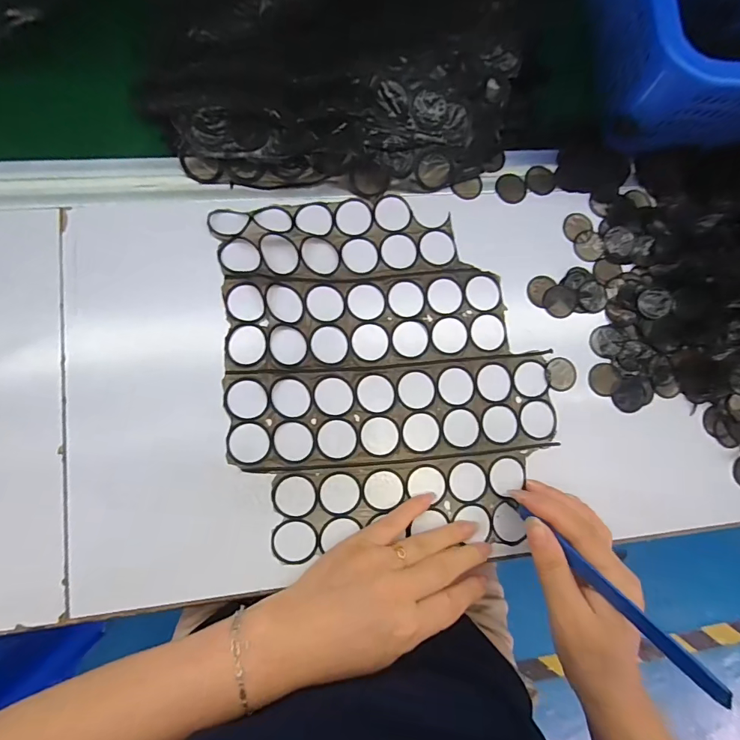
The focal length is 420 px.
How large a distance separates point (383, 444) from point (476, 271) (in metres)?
0.164

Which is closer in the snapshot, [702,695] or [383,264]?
[383,264]

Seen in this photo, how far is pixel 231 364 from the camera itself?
322mm

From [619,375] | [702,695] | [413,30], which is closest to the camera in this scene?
[413,30]

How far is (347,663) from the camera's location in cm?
25.4

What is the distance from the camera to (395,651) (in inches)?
10.12

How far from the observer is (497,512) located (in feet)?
1.091

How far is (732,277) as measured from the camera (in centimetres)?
34.0

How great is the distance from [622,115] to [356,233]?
23.9 cm

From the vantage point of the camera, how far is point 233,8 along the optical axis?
34.3 centimetres

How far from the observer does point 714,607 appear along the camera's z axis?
1102mm

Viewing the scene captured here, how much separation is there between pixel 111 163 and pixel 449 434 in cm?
34.3

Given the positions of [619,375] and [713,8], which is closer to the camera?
[619,375]

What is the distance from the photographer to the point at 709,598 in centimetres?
109.9

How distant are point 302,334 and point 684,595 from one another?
51.29 inches

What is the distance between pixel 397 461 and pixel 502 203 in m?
0.239

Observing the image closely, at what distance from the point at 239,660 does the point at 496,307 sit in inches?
12.19

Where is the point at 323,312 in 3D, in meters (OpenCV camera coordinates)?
(-0.037, -0.046, 0.337)

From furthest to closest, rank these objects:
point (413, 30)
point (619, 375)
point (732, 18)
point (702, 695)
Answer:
point (702, 695), point (732, 18), point (619, 375), point (413, 30)

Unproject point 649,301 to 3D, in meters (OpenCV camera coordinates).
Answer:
(0.240, -0.059, 0.362)

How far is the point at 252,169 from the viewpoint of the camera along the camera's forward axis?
33.7 cm

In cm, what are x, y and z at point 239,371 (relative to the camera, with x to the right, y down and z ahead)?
(-10.0, 0.1, 32.2)

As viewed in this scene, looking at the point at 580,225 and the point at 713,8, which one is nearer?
the point at 580,225
